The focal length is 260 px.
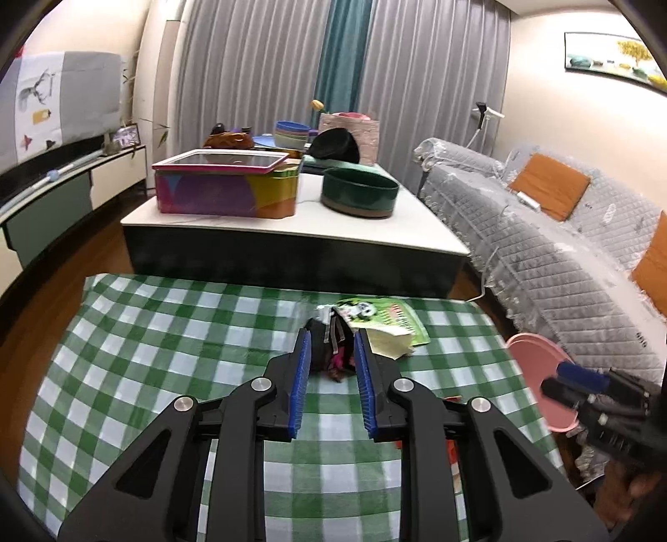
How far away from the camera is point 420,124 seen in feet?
6.135

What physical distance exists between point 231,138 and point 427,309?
0.471 m

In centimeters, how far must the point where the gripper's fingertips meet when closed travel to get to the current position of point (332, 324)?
13.0

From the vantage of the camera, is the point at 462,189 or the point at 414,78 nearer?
the point at 462,189

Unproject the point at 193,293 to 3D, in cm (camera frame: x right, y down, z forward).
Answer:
(-21.4, 3.3, 35.1)

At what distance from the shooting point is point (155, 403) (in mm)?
200

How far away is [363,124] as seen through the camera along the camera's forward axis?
0.763 meters

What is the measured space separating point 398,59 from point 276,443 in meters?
2.411

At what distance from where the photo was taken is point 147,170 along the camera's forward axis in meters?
1.344

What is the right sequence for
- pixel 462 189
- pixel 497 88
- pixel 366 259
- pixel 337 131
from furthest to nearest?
1. pixel 497 88
2. pixel 462 189
3. pixel 337 131
4. pixel 366 259

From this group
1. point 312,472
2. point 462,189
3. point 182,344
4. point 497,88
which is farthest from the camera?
point 497,88

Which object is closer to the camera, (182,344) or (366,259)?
(182,344)

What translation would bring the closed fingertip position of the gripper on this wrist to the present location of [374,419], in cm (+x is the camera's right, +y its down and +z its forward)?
(1.3, 1.0, -6.2)

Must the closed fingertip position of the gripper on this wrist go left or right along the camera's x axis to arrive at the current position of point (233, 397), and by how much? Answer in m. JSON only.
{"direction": "left", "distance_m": 0.031}

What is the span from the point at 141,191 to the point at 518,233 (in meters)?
2.281

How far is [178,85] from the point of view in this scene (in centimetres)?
139.8

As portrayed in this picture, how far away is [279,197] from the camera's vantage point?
35.8 cm

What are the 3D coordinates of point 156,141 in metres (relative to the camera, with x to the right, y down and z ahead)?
(-1.236, -0.910, 1.296)

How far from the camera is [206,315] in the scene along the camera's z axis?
322 millimetres

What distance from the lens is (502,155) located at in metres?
1.794

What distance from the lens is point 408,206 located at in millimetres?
540

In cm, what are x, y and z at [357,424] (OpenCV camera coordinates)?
(2.4, 15.9, 23.3)

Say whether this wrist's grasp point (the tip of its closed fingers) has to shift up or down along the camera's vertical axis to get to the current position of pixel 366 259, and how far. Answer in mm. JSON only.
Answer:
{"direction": "up", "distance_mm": 53}

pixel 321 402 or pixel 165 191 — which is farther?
pixel 165 191

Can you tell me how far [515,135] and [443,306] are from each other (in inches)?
85.98

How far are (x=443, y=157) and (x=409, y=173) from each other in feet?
2.025

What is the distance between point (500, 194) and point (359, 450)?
1350 millimetres
